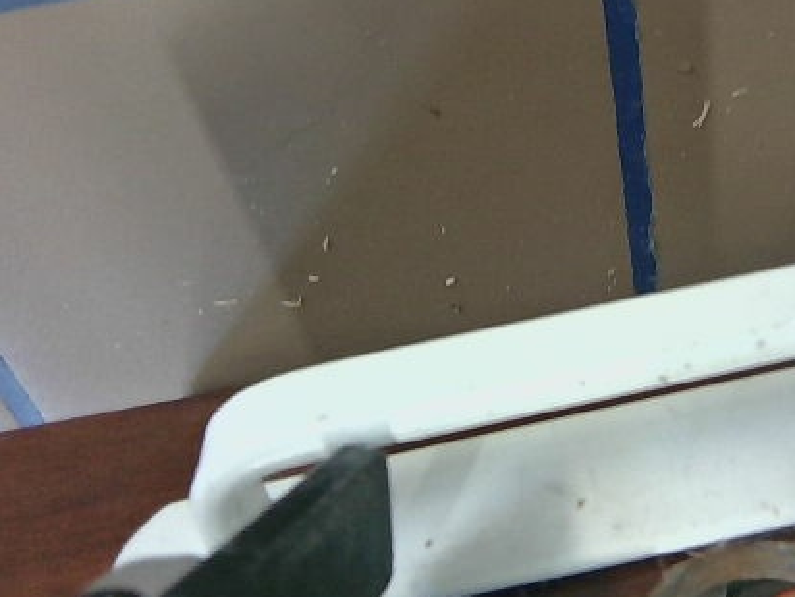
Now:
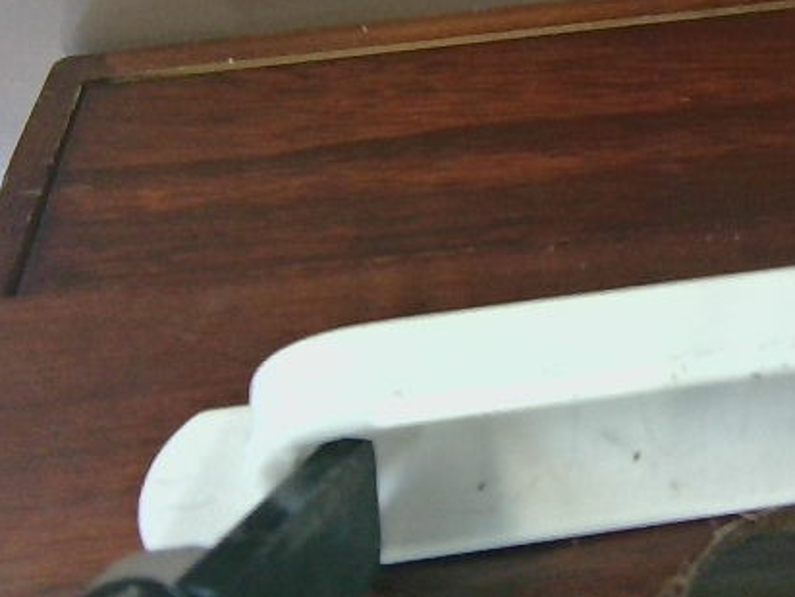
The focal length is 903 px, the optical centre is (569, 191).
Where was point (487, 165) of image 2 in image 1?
hidden
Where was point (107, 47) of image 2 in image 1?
[217, 390]
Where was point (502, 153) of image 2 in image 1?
hidden
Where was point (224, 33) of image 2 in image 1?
hidden
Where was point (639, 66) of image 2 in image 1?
hidden
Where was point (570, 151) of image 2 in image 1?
hidden
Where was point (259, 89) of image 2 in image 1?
hidden
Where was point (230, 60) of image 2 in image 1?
hidden
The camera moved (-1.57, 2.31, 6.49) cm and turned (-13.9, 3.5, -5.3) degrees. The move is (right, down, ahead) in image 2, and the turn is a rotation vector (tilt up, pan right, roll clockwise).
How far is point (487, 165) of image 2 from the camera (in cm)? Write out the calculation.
Match in image 1: hidden, so can't triangulate
Depth ≈ 23.8 cm
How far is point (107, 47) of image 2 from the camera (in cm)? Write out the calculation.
Match in image 1: (217, 390)
Lens distortion: small
Corrected for the turn = (217, 390) rotated by (13.9, -3.5, 5.3) degrees = (152, 134)
Shift in y = 134 - 47 = 87 px
Pixels from centre = 134 - 191 = -57 px
Depth = (focal length * move down - pixels from centre * move ahead) / shift = (903 * 2.31 - (-57) * 6.49) / 87 = (2085.93 - (-369.93)) / 87 = 2455.86 / 87 = 28.2 cm
